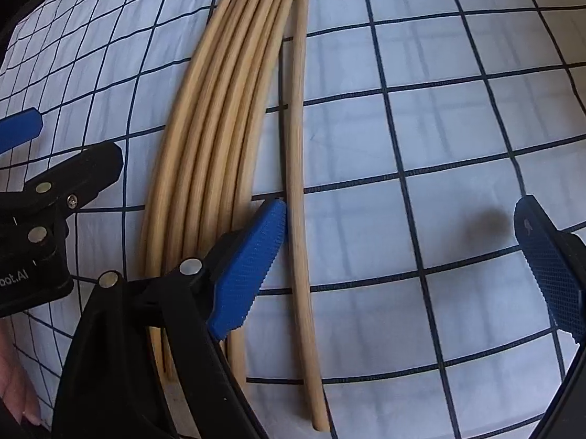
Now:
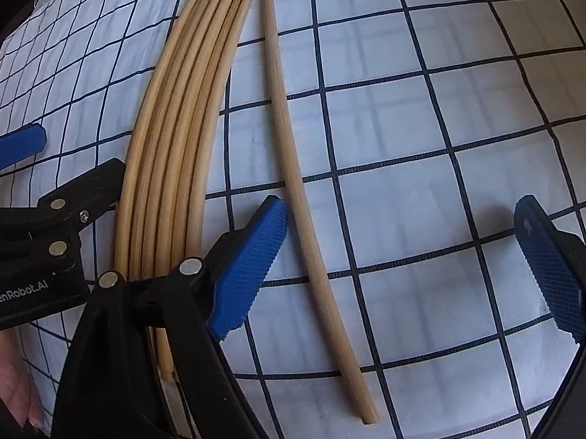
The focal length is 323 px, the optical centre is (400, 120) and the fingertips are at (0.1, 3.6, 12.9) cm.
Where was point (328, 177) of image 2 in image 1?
[394, 178]
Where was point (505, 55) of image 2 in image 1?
[556, 64]
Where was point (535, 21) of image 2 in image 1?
[581, 31]
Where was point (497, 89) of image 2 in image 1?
[550, 96]
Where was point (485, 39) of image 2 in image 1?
[536, 47]
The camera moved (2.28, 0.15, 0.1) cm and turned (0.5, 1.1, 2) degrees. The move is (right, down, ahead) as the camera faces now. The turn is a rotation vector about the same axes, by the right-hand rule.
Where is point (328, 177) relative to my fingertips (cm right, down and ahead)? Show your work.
Match in image 1: (394, 178)
Lens distortion: small
Without the rotation = (394, 178) rotated by (-0.5, -1.1, -2) degrees = (390, 181)
Parallax in x = 390 - 328 = 62 px
Pixels from centre = 390 - 400 = -10 px
Depth = (focal length * move right - pixels from centre * move ahead) / parallax = (323 * 2.28 - (-10) * 0.1) / 62 = (736.44 - (-1)) / 62 = 737.44 / 62 = 11.9 cm
Right of the camera = (x - centre x) * depth / focal length = (328 - 400) * 11.9 / 323 = -2.7 cm
Down from the camera = (y - centre y) * depth / focal length = (177 - 120) * 11.9 / 323 = 2.1 cm
Offset = (right, down, depth) - fingertips = (-2.7, 2.1, 11.9) - (0.1, 3.6, 12.9) = (-2.8, -1.5, -1.0) cm
Would closing now pinch that exact spot? maybe
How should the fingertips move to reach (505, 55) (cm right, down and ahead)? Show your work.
Match in image 1: (556, 64)
Lens distortion: too large to triangulate
Depth ≈ 14.3 cm
Right of the camera ≈ 4.9 cm
Down from the camera ≈ -3.0 cm
Offset = (right, down, depth) - fingertips = (4.9, -3.0, 14.3) - (0.1, 3.6, 12.9) = (4.8, -6.6, 1.4) cm
Would closing now pinch that exact spot? no
